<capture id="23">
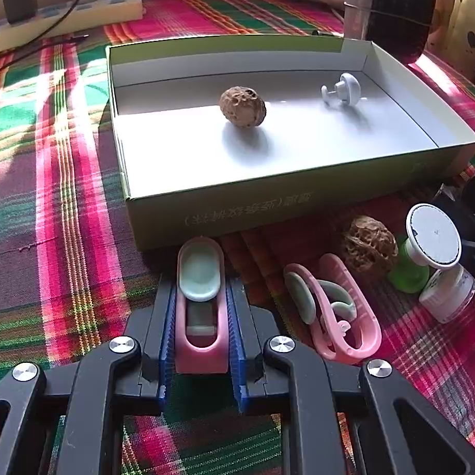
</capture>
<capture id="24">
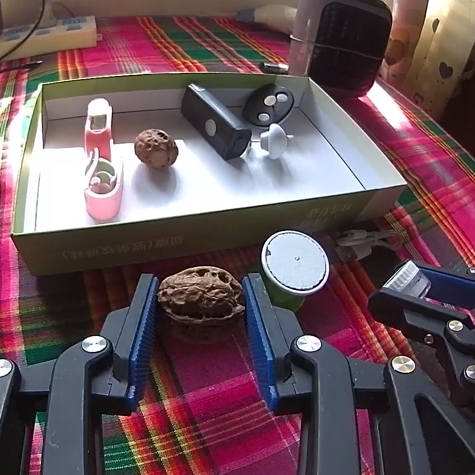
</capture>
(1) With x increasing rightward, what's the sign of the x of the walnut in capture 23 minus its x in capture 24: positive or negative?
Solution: Positive.
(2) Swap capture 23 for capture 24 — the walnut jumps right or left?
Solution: Left.
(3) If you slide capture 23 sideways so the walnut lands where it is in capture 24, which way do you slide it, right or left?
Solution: Left.
